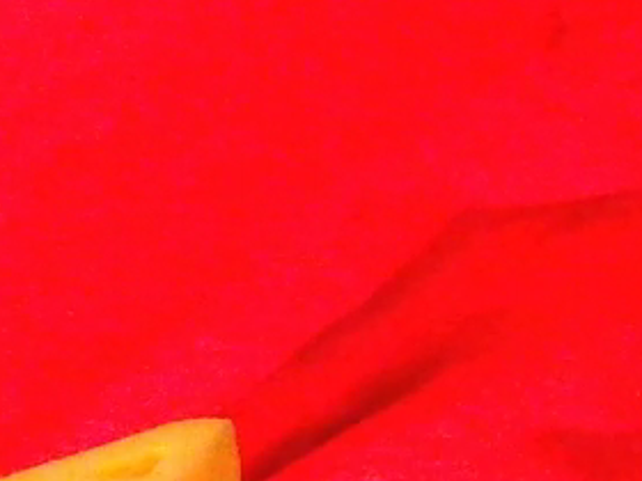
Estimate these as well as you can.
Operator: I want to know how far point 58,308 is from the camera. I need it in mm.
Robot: Roughly 158 mm
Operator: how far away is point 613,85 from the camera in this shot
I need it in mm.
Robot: Roughly 132 mm
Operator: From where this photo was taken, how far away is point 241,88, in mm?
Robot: Roughly 148 mm
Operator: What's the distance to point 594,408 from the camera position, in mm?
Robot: Roughly 139 mm
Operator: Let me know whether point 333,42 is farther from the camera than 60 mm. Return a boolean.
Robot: True
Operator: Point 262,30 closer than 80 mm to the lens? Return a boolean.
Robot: False
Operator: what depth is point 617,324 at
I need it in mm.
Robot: Roughly 137 mm
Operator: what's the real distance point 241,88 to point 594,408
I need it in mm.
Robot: Roughly 76 mm
